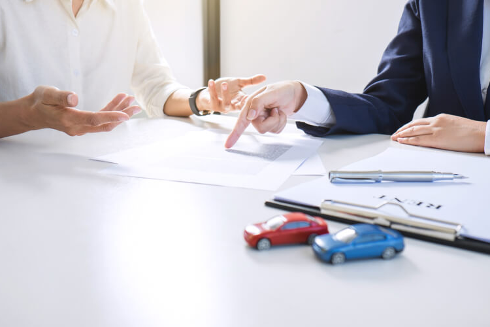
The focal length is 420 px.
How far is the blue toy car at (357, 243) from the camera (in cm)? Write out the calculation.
Edges: (311, 247), (404, 238)
Physical size ≈ 8.1 cm
Size in the image = √((404 − 311)² + (247 − 238)²) = 93 px
Distance from the camera = focal length × physical size / size in the image = 420 × 8.1 / 93 = 36.6 cm
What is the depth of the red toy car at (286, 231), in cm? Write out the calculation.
Edges: (243, 235), (327, 225)
Physical size ≈ 8.0 cm
Size in the image = √((327 − 243)² + (235 − 225)²) = 85 px
Distance from the camera = focal length × physical size / size in the image = 420 × 8.0 / 85 = 39.5 cm
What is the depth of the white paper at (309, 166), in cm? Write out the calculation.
Edges: (292, 174), (326, 173)
Physical size ≈ 5.7 cm
Size in the image = √((326 − 292)² + (174 − 173)²) = 34 px
Distance from the camera = focal length × physical size / size in the image = 420 × 5.7 / 34 = 70.4 cm
